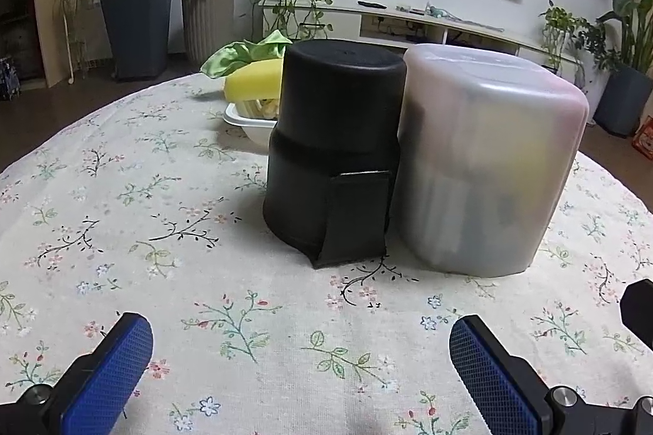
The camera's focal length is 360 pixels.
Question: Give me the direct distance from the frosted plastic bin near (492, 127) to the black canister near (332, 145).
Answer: 0.083 meters

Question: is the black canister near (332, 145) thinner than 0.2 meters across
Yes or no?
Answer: yes

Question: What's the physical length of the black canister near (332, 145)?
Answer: 0.131 meters

